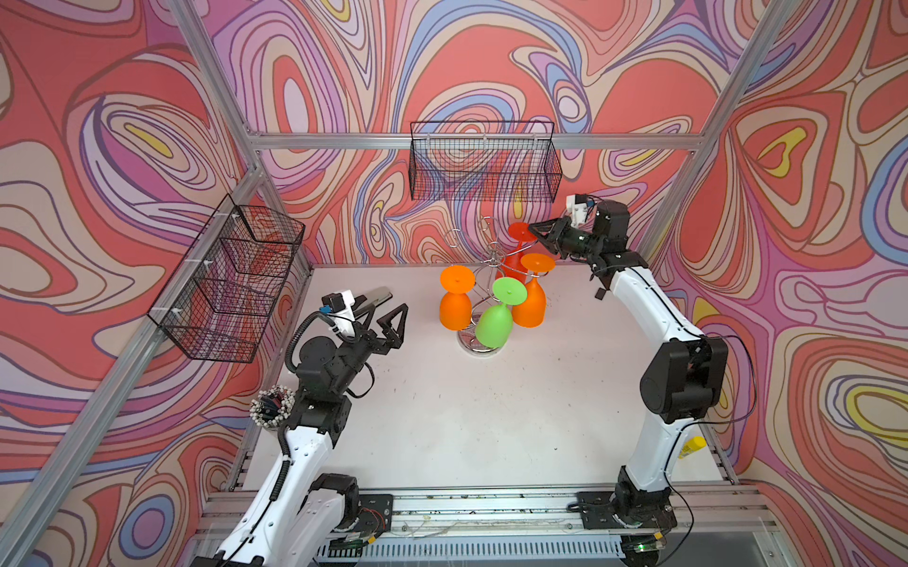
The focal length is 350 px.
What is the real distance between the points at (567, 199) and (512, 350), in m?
0.445
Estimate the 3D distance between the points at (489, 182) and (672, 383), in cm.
75.0
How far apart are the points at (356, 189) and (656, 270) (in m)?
1.024
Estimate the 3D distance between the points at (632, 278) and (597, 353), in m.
0.449
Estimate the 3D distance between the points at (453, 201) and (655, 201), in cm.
63.8
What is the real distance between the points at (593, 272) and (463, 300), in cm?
29.6
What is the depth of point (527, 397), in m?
0.923
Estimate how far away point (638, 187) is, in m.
1.074
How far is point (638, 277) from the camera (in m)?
0.618
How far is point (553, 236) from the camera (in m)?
0.761
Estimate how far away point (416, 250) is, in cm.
123.3
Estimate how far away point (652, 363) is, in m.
0.545
